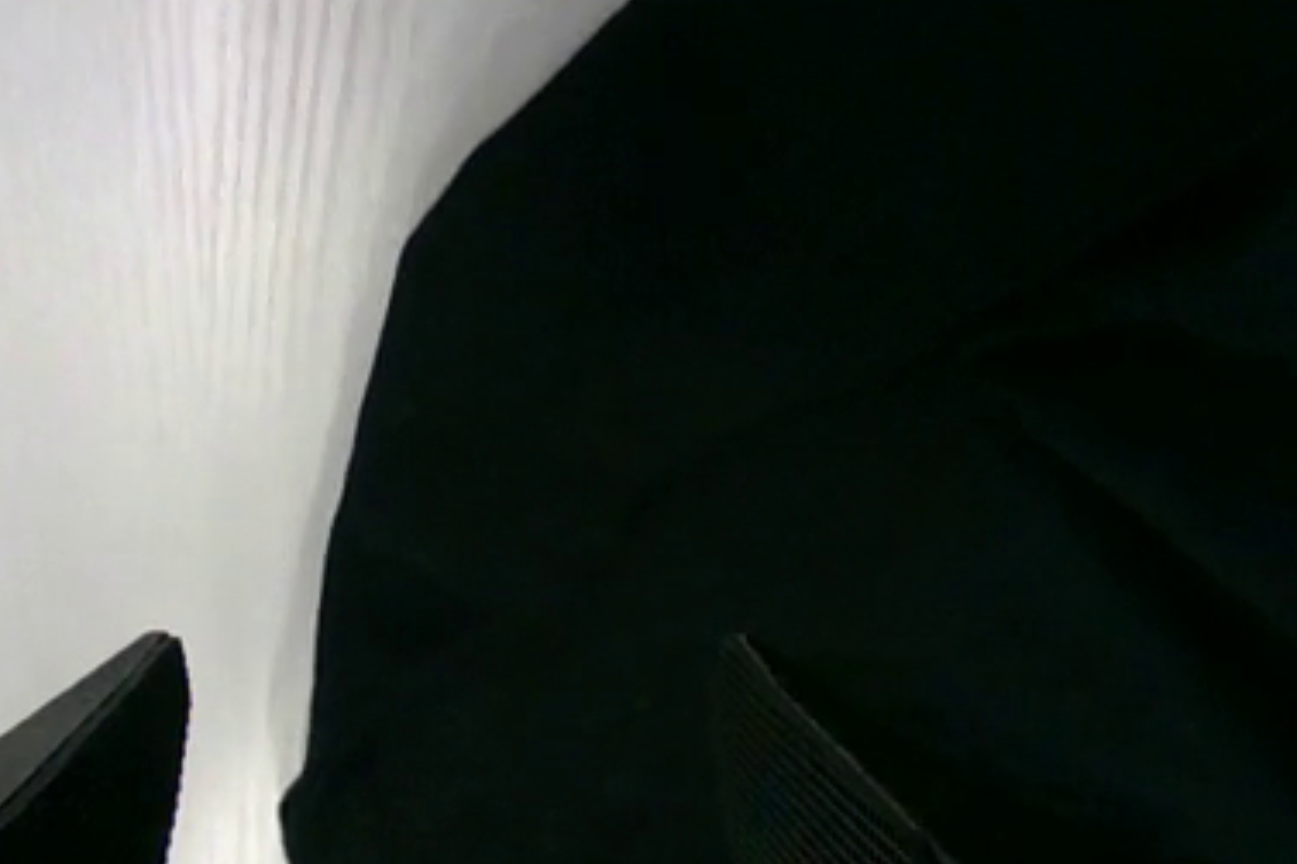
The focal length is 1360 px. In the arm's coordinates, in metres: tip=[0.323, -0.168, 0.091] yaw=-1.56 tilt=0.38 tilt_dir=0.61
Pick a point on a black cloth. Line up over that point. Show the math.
Black cloth: pixel (1016, 294)
Going straight down, the gripper lands at: (550, 378)
Offset right in the picture ≈ 0.064 m
Offset up in the picture ≈ 0.024 m
Picture right, in the arm's axes = (cos(yaw), sin(yaw)) = (cos(-1.56), sin(-1.56)) = (0.011, -1.000)
Picture up, in the arm's axes = (-sin(yaw), cos(yaw)) = (1.000, 0.011)
Move = offset right × picture right + offset up × picture up = 0.064 × (0.011, -1.000) + 0.024 × (1.000, 0.011) = (0.025, -0.064) m
Target = tip + move = (0.323, -0.168) + (0.025, -0.064) = (0.348, -0.232) m
Length of the move = √(0.025² + (-0.064)²) = 0.069 m
Lined up before moving (within 0.02 m)? 0.069 ≥ 0.02, so no
